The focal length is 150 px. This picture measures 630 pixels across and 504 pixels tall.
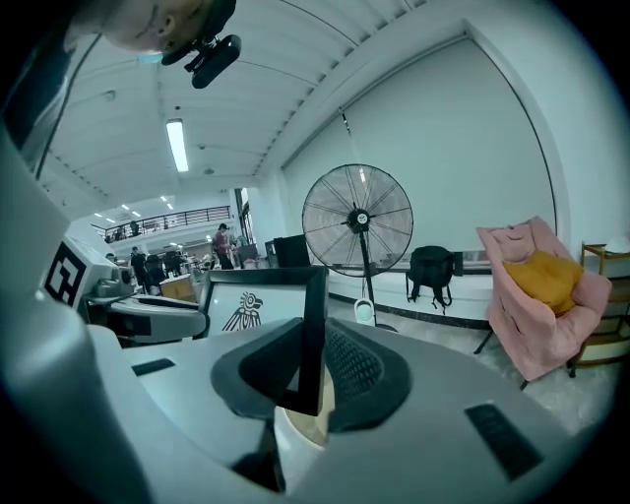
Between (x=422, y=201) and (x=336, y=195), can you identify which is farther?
(x=422, y=201)

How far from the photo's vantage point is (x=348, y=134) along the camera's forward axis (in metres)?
1.598

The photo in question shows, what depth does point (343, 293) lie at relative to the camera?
2.019 metres

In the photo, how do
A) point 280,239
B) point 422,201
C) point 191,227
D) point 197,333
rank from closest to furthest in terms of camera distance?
1. point 197,333
2. point 422,201
3. point 280,239
4. point 191,227

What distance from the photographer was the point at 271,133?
2.199 m

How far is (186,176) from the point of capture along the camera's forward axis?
248.0 centimetres

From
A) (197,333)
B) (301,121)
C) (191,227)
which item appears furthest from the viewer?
(191,227)

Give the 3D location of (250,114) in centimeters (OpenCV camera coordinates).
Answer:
(-94.5, -194.6, 163.5)

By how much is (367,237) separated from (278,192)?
2.426 m

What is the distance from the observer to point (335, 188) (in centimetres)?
97.4

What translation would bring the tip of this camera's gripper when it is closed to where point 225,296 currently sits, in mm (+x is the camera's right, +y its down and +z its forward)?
(-85, -3, 29)

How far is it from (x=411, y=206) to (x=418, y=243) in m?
0.374

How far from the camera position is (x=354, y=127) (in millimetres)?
1506

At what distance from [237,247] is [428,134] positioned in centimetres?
464.5

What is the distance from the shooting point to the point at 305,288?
0.116 metres

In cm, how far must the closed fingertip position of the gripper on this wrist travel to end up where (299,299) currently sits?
1.5

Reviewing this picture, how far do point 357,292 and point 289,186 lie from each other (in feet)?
7.779

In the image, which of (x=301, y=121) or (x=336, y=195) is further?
(x=301, y=121)

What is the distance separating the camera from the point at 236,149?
2.325 metres

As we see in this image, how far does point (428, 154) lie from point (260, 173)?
3.506 metres

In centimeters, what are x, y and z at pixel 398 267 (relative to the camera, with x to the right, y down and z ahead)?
(96.6, 22.6, 160.1)

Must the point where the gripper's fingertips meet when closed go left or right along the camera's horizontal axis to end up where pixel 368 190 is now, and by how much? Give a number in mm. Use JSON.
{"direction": "right", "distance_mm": 367}

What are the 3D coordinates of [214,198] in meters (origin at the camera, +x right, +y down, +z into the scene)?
(-3.552, -1.743, 4.503)

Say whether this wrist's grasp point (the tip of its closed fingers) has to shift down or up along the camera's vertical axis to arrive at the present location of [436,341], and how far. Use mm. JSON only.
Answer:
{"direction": "down", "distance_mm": 707}

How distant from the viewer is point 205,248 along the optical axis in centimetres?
439.7

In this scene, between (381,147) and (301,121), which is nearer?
(381,147)

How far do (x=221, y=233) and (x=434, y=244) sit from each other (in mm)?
4371
